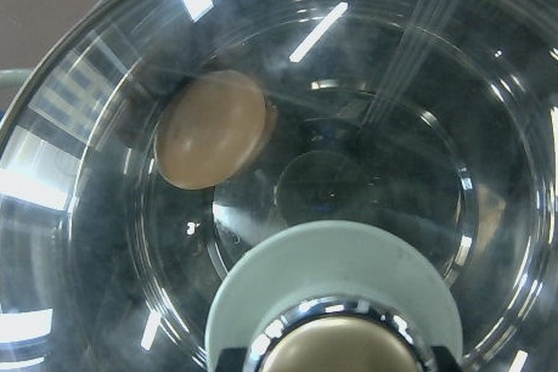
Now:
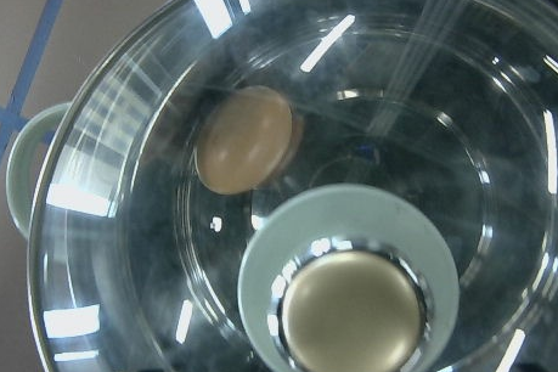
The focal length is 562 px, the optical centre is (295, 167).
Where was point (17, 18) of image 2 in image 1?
out of view
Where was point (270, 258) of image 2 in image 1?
moved
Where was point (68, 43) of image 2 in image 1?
[3, 3]
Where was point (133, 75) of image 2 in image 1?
moved
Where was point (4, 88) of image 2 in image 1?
out of view
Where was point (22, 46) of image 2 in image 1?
out of view
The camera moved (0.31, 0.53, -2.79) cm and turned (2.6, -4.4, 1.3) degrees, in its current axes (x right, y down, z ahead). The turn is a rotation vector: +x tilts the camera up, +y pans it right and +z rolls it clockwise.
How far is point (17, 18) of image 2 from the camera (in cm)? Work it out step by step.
Same point in image 1: out of view, so can't triangulate
Estimated depth ≈ 36.0 cm
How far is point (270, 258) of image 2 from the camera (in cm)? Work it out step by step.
Same point in image 1: it moved, so can't triangulate
Estimated depth ≈ 15.5 cm
